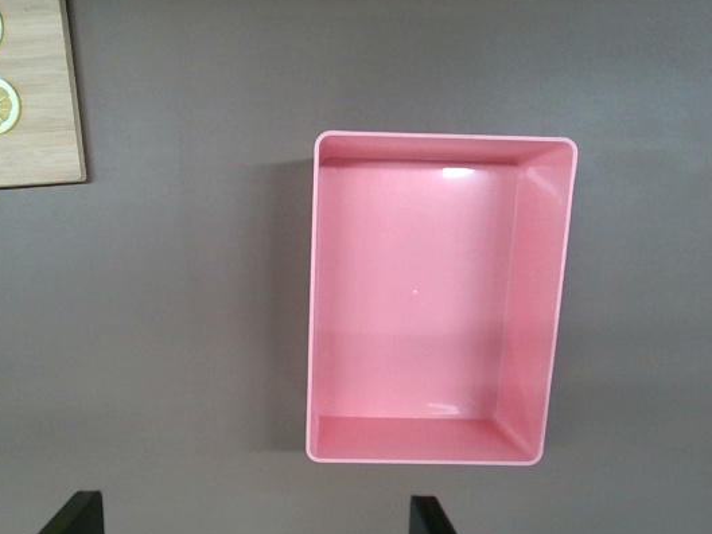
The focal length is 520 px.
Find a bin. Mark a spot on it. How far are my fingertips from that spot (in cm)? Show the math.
Where the fingertips would meet: pixel (261, 505), depth ≈ 16.4 cm
Bin: pixel (541, 300), depth ≈ 52.3 cm
Ahead = object depth - fingertip depth = 52.3 - 16.4 = 35.9 cm
Right of the fingertips ≈ 25.9 cm
Down from the fingertips ≈ -7.5 cm
Straight-line distance = √(ahead² + right² + down²) = √(35.9² + 25.9² + (-7.5)²) = 44.9 cm
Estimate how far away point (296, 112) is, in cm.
55.9
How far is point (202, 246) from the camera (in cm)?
58.6
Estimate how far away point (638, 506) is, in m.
0.642
